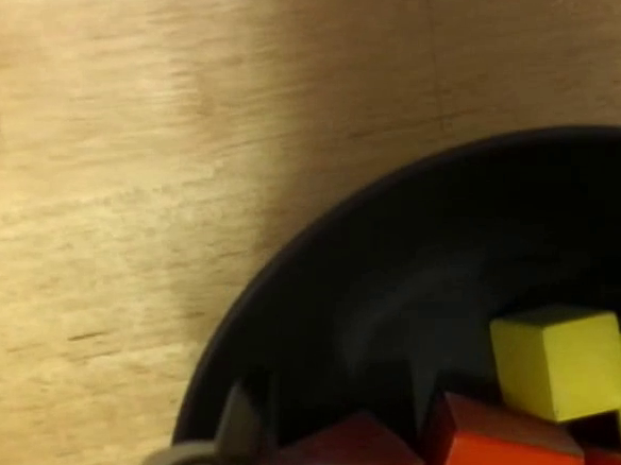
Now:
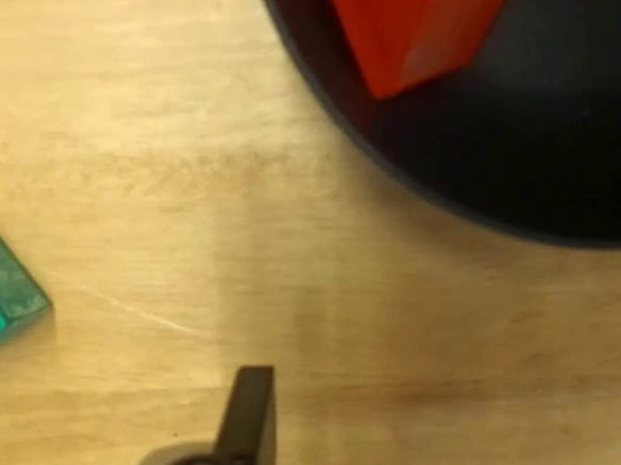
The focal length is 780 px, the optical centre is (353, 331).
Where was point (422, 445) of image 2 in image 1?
out of view
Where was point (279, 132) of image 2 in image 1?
out of view
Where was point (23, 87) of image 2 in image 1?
out of view
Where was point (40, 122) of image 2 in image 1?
out of view
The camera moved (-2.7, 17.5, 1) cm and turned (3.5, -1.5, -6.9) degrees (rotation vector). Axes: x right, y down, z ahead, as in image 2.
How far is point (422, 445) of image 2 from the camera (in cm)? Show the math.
In image 1: out of view, so can't triangulate
Estimated depth ≈ 25.9 cm
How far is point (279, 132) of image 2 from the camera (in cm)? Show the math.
In image 1: out of view, so can't triangulate
Estimated depth ≈ 23.9 cm
